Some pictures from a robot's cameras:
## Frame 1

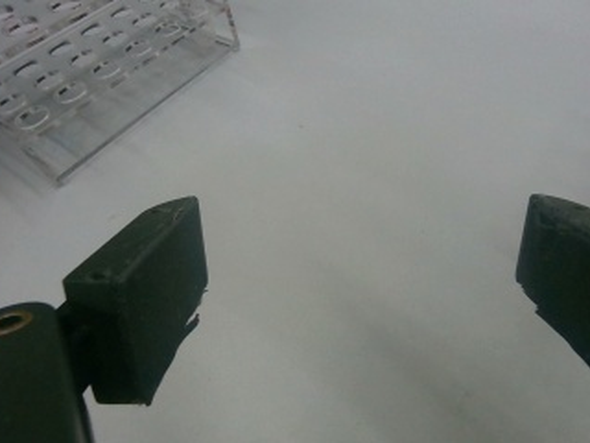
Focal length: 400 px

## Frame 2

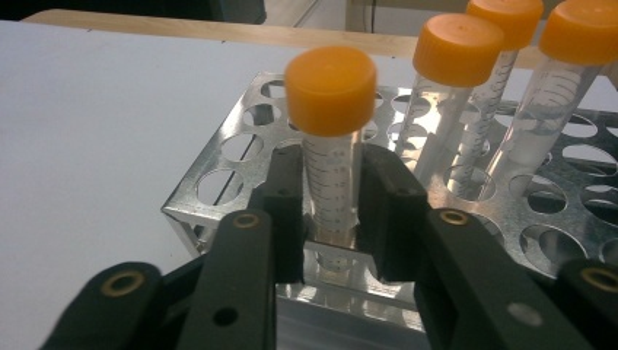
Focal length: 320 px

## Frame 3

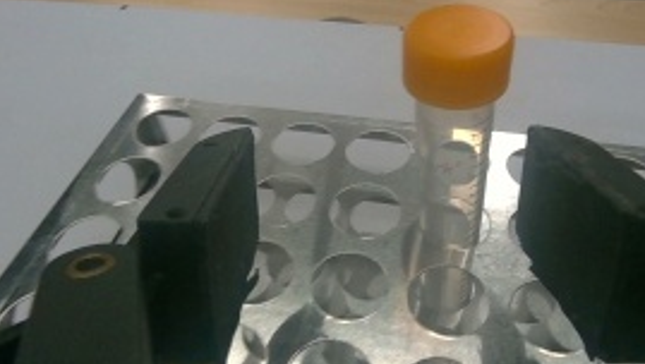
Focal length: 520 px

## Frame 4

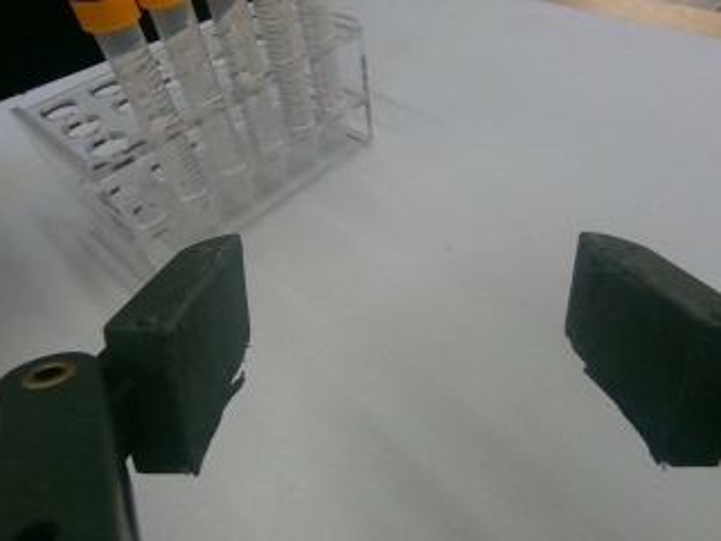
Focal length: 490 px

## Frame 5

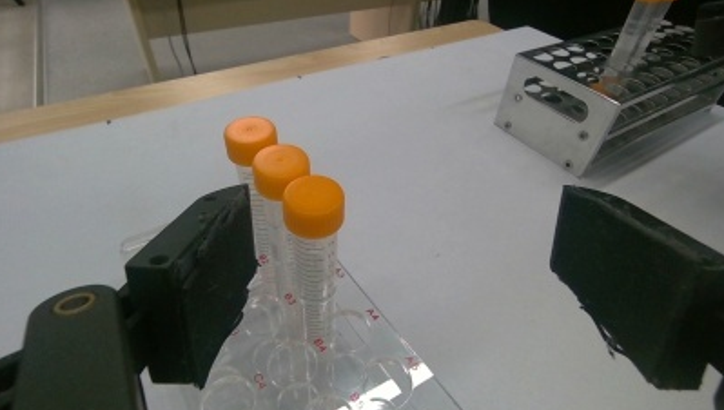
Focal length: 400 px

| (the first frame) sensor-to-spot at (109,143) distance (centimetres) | 25.4 |
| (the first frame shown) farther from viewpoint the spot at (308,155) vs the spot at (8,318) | spot at (308,155) |
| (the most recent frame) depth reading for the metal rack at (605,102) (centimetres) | 30.0 |
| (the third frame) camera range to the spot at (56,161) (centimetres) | 27.3 |
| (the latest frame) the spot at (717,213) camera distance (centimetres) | 31.6 |
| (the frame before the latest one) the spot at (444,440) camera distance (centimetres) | 17.5 |
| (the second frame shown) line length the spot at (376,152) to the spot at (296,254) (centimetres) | 3.8 |
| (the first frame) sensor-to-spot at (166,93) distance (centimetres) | 27.3 |
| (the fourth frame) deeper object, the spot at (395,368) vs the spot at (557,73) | spot at (557,73) |
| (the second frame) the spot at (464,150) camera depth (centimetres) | 12.0 |
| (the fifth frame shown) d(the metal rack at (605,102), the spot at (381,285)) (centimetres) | 22.3 |
